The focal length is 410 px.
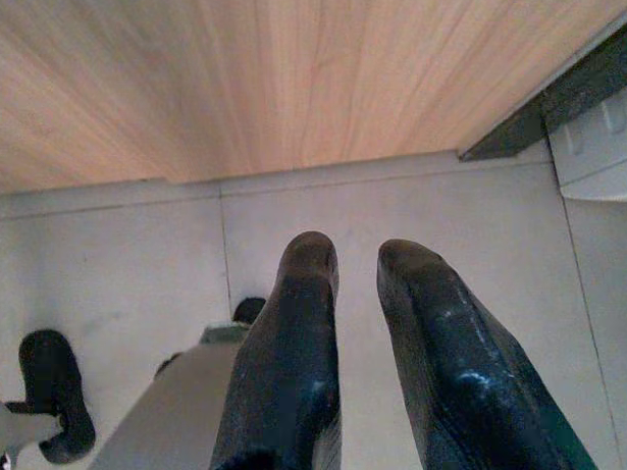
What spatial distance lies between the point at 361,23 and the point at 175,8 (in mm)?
137

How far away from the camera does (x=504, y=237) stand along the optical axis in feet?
2.34

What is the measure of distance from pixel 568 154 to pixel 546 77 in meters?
0.27

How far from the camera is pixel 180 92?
377 millimetres

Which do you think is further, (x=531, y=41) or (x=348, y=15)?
(x=531, y=41)

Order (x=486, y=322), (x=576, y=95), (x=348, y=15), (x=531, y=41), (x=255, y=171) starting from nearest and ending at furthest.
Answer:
(x=486, y=322), (x=348, y=15), (x=531, y=41), (x=576, y=95), (x=255, y=171)

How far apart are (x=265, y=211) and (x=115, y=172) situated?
229mm

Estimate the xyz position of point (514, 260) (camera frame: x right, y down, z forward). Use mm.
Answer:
(348, 44, 710)

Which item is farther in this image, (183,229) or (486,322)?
(183,229)

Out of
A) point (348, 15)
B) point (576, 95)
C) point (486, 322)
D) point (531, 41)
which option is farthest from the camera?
point (576, 95)

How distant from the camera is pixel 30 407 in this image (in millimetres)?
543

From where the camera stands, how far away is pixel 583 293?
0.71 meters

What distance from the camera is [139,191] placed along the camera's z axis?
665 millimetres

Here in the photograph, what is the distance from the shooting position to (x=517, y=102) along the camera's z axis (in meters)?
0.52

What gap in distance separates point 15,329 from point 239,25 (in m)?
0.60

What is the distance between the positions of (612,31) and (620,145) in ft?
0.81

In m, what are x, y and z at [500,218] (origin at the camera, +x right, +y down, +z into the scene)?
(0.326, -0.028, 0.715)

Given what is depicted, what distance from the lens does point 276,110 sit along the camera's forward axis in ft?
1.45

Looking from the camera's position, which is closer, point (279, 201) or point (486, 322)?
point (486, 322)

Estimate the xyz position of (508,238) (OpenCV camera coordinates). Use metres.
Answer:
(0.339, 0.005, 0.714)

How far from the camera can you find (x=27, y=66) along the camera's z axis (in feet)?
1.04

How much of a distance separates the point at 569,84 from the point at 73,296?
735 mm

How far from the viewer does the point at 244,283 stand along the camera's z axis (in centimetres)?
65.8
